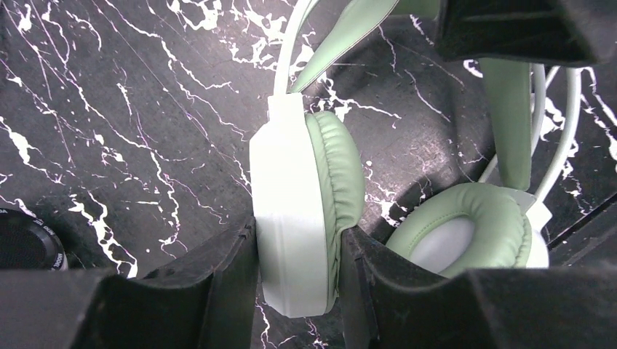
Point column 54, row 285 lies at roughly 1.3 in from the camera.
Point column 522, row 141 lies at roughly 7.5 in from the camera.
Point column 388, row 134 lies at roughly 9.9 in from the camera.
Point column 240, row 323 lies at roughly 2.6 in from the camera.
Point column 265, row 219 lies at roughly 4.8 in from the camera.
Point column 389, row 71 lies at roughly 9.7 in from the camera.
